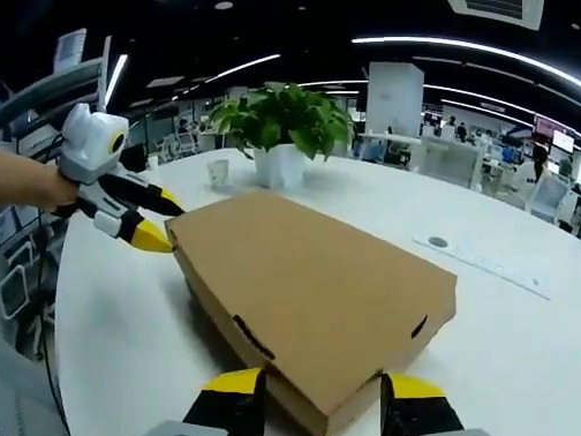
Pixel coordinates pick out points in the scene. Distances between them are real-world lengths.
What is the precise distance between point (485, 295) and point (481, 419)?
0.643 ft

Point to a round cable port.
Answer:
(438,241)

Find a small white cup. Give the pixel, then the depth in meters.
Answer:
(218, 172), 0.717 meters

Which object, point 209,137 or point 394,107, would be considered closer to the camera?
point 394,107

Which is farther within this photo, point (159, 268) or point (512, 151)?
point (512, 151)

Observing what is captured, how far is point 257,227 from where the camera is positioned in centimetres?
22.8

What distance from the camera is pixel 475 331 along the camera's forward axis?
197 mm

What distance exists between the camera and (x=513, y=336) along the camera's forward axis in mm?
174

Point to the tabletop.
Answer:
(564, 355)

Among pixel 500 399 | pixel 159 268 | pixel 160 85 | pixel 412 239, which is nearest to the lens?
pixel 500 399

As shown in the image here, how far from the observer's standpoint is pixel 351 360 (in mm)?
95

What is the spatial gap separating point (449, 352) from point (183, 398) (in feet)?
0.868

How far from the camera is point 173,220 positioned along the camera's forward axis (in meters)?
0.279

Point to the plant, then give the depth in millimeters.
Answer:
(281, 119), 571 millimeters

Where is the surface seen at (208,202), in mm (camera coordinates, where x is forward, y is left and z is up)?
(622, 219, 46)

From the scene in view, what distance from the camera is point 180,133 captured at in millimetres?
5428

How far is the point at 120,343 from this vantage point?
0.689ft

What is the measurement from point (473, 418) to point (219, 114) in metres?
0.767

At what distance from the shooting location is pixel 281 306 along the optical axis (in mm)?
133

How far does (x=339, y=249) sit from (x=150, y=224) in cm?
19.4

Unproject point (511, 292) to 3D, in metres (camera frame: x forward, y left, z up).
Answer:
(0.244, -0.335, -0.098)

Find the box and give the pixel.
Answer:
(310, 286)
